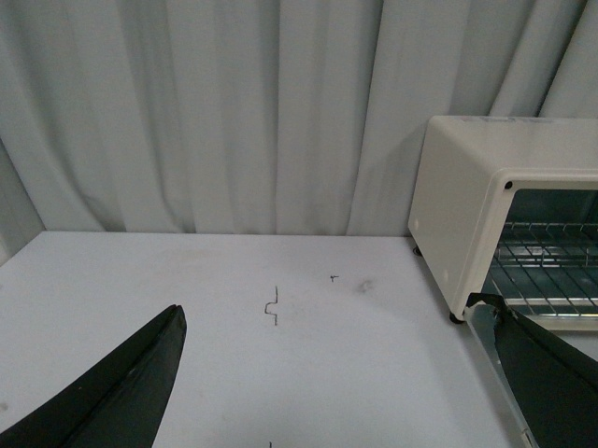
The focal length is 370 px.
**Question:** the camera and the spot at pixel [428, 90] less than 45 inches apart?
**Answer:** yes

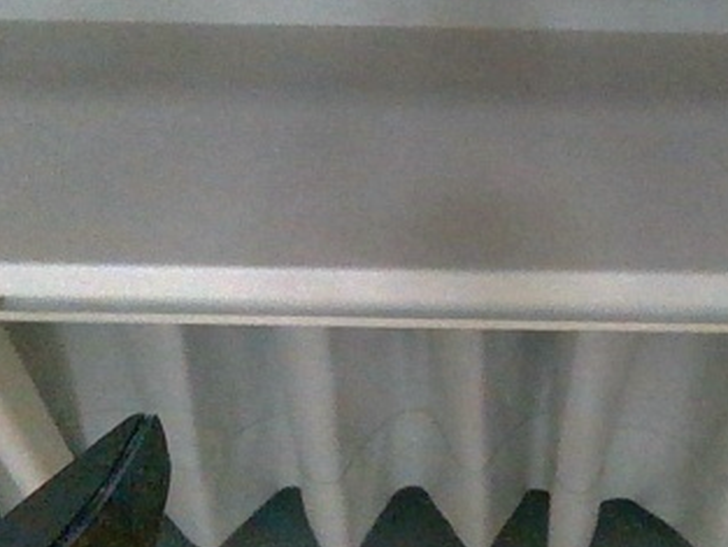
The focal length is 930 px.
**Question:** the camera and the spot at pixel [119, 436] less than 9 inches apart?
**Answer:** yes

